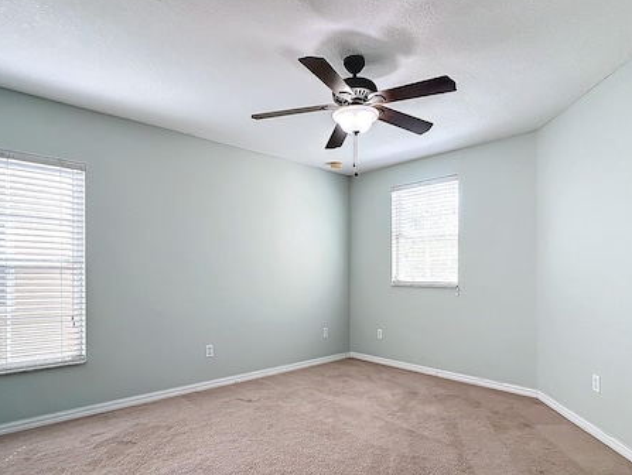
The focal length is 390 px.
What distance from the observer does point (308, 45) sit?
2439 mm

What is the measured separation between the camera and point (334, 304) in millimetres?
5275

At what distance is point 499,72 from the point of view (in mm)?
2645

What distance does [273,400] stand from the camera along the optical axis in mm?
3581

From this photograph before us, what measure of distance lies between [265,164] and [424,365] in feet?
10.0

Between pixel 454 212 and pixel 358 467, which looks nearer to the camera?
pixel 358 467

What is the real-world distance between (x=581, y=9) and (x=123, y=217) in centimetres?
366

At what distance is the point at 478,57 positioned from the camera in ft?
8.11

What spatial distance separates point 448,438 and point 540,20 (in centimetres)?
268

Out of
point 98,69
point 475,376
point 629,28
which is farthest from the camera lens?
point 475,376

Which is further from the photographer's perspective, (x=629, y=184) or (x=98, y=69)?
(x=98, y=69)

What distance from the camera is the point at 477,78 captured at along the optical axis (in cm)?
273

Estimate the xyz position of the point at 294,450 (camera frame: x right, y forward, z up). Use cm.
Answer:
(-14, 254, -146)

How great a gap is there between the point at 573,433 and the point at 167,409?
3335 mm

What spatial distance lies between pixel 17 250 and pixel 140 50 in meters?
1.83

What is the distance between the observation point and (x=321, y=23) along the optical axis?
87.5 inches

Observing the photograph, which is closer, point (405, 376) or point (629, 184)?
point (629, 184)

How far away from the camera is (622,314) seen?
2.34m

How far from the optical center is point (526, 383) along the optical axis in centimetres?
350

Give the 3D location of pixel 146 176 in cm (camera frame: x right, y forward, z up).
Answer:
(-155, 386, 54)

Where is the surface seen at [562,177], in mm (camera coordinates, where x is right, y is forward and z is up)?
(2127, 3193, 508)

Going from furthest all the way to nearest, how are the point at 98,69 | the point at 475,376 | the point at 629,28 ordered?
the point at 475,376 > the point at 98,69 > the point at 629,28

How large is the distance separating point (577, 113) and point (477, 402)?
8.53 ft
